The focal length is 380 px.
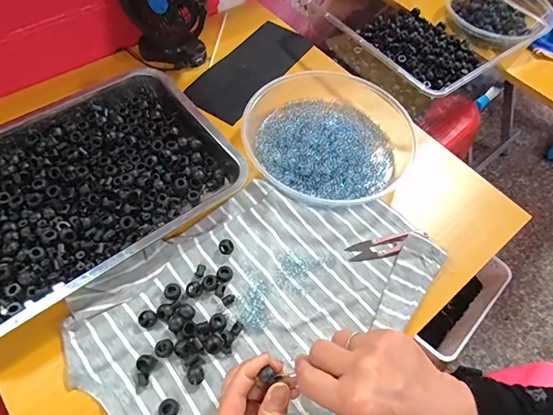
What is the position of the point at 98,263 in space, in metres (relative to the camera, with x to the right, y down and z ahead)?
(-0.192, 0.061, 0.408)

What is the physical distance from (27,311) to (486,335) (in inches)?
39.07

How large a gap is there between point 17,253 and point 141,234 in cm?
12.8

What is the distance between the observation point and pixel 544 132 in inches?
54.05

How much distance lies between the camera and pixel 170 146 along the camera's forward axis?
0.48m

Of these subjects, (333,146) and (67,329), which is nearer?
(67,329)

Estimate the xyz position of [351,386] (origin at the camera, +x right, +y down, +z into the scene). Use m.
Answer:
(0.053, 0.125, 0.266)

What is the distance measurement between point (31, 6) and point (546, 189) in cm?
141.7

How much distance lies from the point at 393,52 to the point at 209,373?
1.924 feet

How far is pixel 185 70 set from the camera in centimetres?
59.7

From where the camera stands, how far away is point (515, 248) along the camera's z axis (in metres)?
1.09

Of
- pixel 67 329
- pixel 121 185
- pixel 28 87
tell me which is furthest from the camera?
pixel 28 87

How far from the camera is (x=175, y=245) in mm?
430

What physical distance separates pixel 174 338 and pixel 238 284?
0.09m

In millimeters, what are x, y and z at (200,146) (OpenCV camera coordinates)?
(-98, -79, 492)

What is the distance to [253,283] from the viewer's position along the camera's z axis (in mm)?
421

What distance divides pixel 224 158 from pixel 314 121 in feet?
0.45

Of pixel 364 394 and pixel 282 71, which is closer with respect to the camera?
pixel 364 394

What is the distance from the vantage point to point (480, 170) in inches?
49.88

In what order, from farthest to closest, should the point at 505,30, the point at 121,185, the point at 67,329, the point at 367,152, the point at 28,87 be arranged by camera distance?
1. the point at 505,30
2. the point at 28,87
3. the point at 367,152
4. the point at 121,185
5. the point at 67,329

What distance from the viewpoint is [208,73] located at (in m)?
0.60

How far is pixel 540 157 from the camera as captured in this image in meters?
1.25

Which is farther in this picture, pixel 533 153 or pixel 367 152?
pixel 533 153
